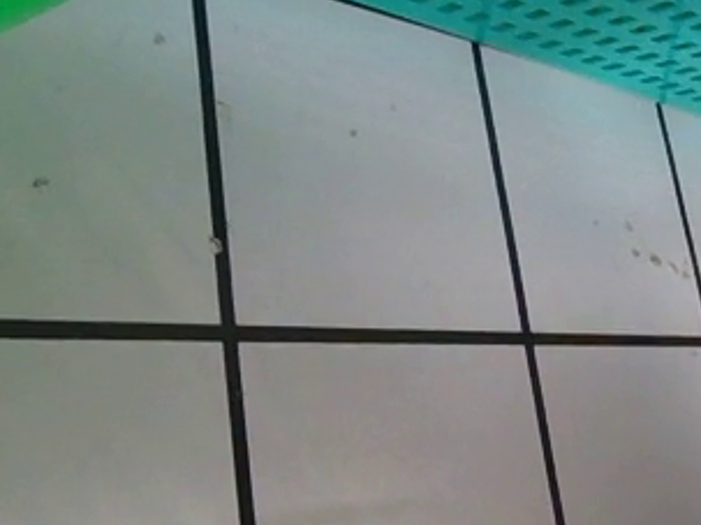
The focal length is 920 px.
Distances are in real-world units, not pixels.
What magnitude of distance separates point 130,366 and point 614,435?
6.21 inches

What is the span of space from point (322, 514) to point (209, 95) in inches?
4.08

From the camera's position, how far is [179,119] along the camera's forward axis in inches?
8.62

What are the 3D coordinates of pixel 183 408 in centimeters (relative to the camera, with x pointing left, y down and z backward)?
(3.5, 3.1, -19.7)

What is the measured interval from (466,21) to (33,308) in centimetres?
15.2

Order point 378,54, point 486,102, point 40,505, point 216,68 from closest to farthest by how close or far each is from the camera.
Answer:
point 40,505 → point 216,68 → point 378,54 → point 486,102

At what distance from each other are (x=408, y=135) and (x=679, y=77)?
0.11 metres

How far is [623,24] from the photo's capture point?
0.27m

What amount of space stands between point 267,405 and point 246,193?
0.05 m

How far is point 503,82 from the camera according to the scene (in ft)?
0.98

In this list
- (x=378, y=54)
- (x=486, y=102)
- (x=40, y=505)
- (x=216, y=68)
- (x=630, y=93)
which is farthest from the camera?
(x=630, y=93)

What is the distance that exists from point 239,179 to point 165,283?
35mm

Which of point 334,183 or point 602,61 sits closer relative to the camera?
point 334,183

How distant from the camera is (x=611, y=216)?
313mm

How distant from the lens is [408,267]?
24.8 centimetres

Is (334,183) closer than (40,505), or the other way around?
(40,505)

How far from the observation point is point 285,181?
0.23m

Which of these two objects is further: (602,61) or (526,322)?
(602,61)

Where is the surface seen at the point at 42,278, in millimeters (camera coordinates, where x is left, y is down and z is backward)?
(62, 3, -187)

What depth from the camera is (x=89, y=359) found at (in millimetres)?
188

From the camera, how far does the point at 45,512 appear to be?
6.86 inches

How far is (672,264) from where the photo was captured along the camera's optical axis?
1.070 ft

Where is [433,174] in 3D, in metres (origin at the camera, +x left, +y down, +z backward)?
(-0.024, -0.025, -0.265)
